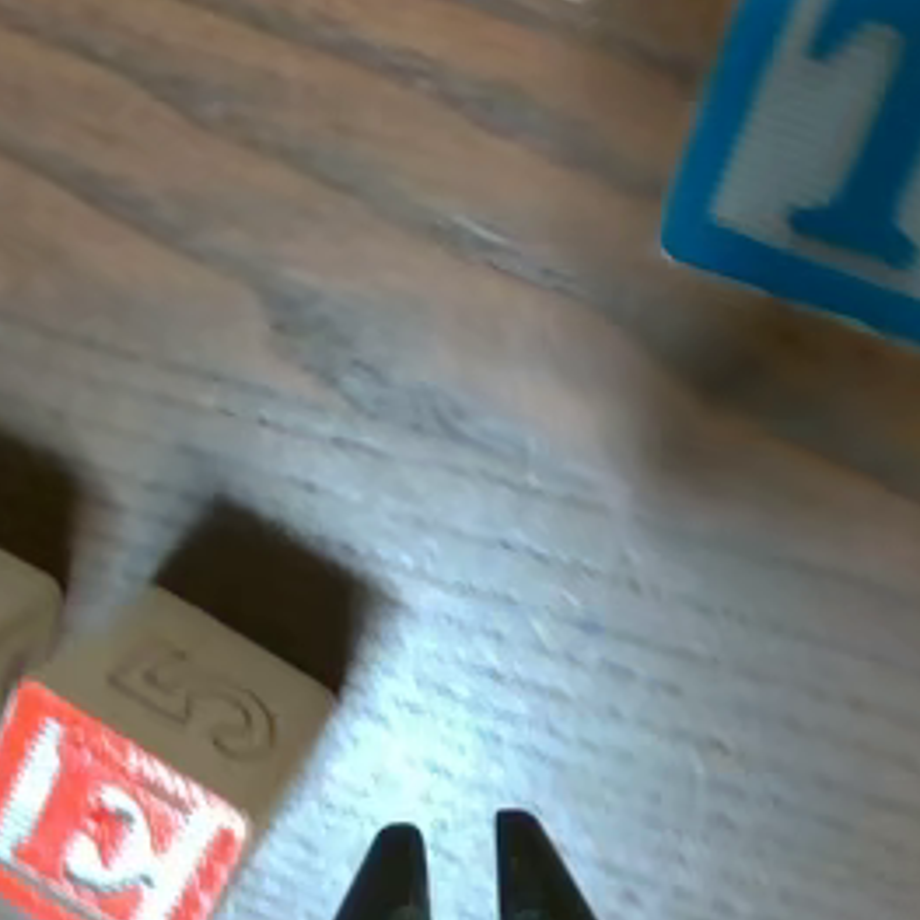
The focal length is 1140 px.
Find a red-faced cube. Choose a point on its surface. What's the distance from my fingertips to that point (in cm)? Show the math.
Where the fingertips would meet: pixel (423, 918), depth: about 9.5 cm
Red-faced cube: pixel (162, 729), depth: about 12.6 cm
Forward = object depth - fingertip depth = 12.6 - 9.5 = 3.1 cm
Right of the fingertips: about -2.9 cm
Down from the fingertips: about -1.0 cm
Distance = sqrt(forward^2 + right^2 + down^2) = sqrt(3.1^2 + (-2.9)^2 + (-1.0)^2) = 4.4 cm
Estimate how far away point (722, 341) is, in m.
0.124
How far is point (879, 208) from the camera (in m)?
0.089
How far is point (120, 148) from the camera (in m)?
0.134
